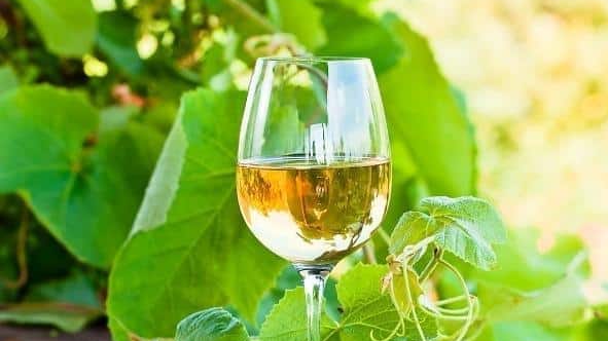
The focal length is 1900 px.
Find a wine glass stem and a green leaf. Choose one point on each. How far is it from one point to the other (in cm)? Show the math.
Wine glass stem: at (314, 338), depth: about 96.8 cm
Green leaf: at (190, 228), depth: about 114.7 cm
Gap in the image plane: about 10.5 cm
Depth gap = 114.7 - 96.8 = 17.9 cm
Straight-line distance = sqrt(gap in the image plane^2 + depth gap^2) = sqrt(10.5^2 + 17.9^2) = 20.8 cm
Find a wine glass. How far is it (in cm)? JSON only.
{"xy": [314, 201], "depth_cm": 93.8}
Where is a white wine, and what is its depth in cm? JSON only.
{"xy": [313, 204], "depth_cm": 93.8}
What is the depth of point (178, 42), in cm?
148.8
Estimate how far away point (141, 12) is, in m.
1.494
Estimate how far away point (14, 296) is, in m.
1.443
